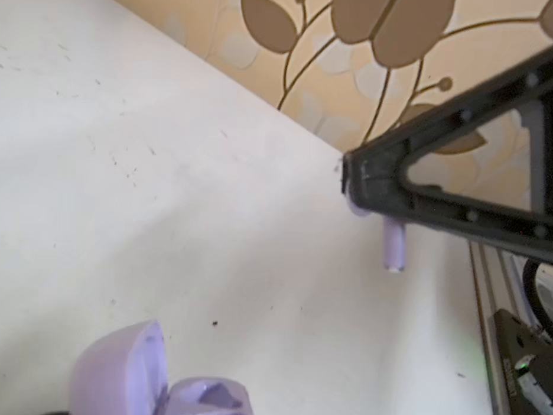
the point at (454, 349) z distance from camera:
0.354 m.
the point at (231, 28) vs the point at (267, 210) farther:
The point at (231, 28).
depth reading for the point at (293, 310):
0.287 m.
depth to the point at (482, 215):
0.120 m.
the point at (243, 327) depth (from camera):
0.248 m.
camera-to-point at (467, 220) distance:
0.121 m.
